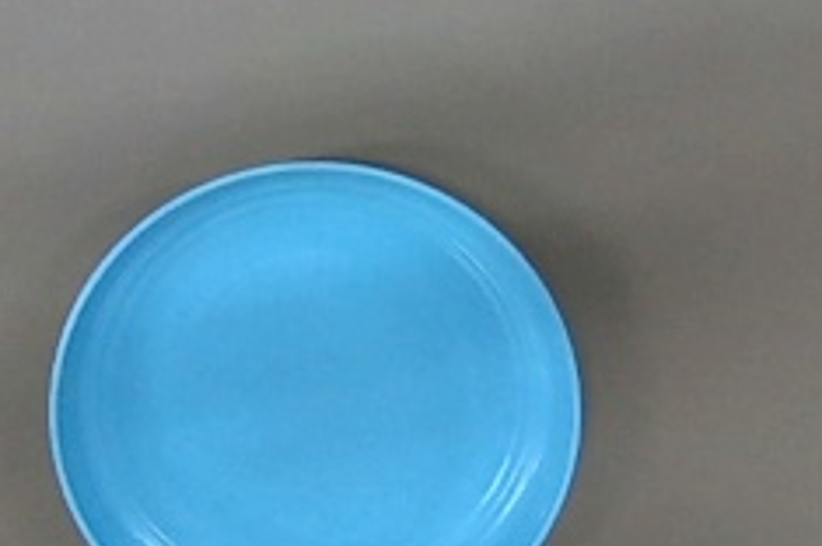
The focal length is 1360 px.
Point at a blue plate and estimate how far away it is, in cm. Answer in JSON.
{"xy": [313, 372], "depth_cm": 52.2}
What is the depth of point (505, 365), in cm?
52.0
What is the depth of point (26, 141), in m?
0.508
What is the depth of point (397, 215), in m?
0.508
